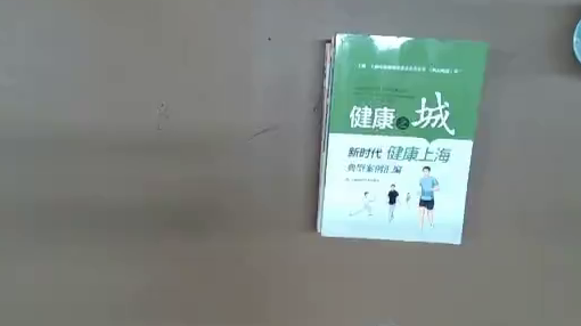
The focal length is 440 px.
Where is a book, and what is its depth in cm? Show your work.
Position in the image: (401, 95)
Endpoints: (394, 240), (407, 37)
Apparent size = sqrt((407 - 394)**2 + (240 - 37)**2) = 203 px
Physical size ~ 23.9 cm
Distance from the camera = focal length * physical size / apparent size = 440 * 23.9 / 203 = 51.8 cm
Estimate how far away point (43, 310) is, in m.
0.60
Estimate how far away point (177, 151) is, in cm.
56.1
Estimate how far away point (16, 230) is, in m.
0.58
